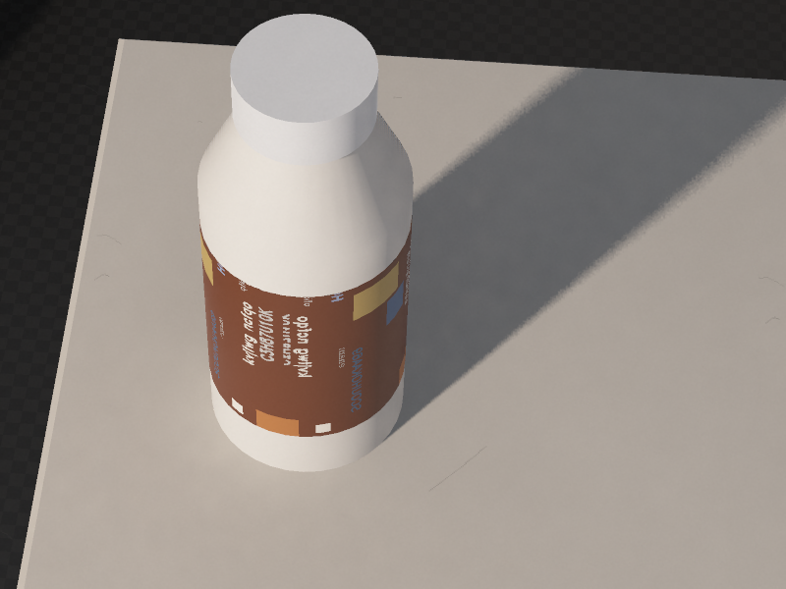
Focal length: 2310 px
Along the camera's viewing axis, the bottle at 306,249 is 47.8 cm out.
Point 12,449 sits 129.3 cm from the camera.
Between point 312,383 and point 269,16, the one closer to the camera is point 312,383.
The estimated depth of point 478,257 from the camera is 58.4 cm.
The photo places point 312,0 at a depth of 151.0 cm.
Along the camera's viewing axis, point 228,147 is 47.9 cm out.
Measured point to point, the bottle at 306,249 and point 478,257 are 11.3 cm apart.
